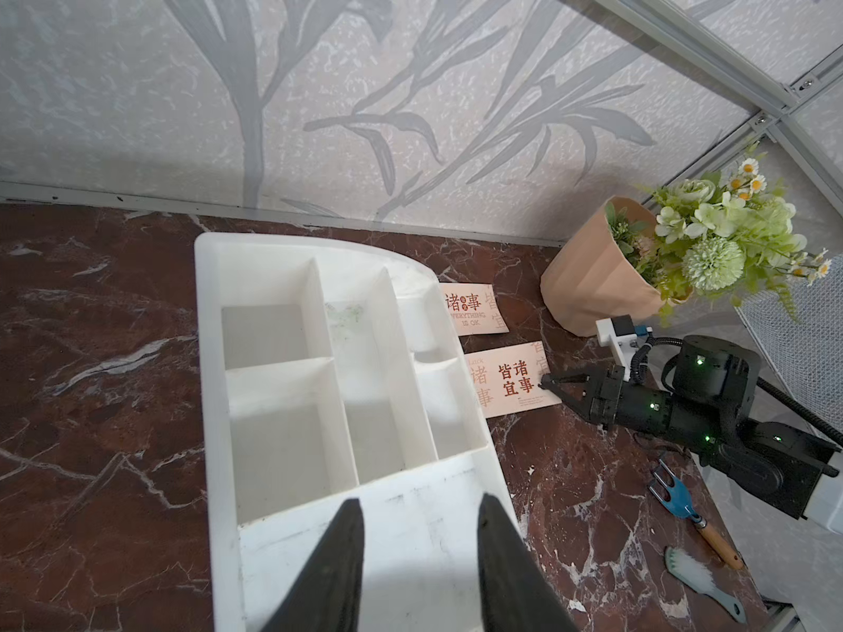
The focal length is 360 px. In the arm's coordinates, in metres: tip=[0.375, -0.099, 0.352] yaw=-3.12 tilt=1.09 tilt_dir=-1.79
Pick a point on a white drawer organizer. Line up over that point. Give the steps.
White drawer organizer: pixel (340, 404)
Spot straight below the gripper: (278, 546)
Gap right in the image ≈ -0.009 m (measured in the arm's xy plane; from this camera angle, the point appears right of the landing spot)
Gap up in the image ≈ 0.053 m
Image right, in the arm's axes = (cos(yaw), sin(yaw)) = (cos(-3.12), sin(-3.12)) = (-1.000, -0.022)
Image up, in the arm's axes = (-sin(yaw), cos(yaw)) = (0.022, -1.000)
Move = gap right × image right + gap up × image up = -0.009 × (-1.000, -0.022) + 0.053 × (0.022, -1.000) = (0.010, -0.053) m
Goal = tip + move = (0.375, -0.099) + (0.010, -0.053) = (0.385, -0.152) m
Length of the move = √(0.010² + (-0.053)²) = 0.054 m
Lined up already (within 0.02 m)? 0.054 ≥ 0.02, so no
